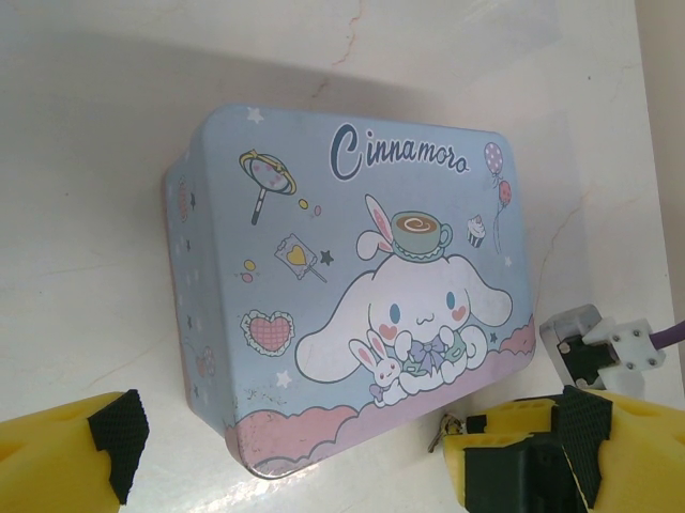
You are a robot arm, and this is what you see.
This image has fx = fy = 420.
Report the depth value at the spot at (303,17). Approximately 25 cm.
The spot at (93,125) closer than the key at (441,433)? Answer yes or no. Yes
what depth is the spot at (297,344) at Somewhere near 15 cm.
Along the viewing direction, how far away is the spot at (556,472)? The camera is 22 cm from the spot at (556,472).
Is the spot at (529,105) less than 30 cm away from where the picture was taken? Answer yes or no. No
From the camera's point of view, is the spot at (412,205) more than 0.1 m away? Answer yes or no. Yes
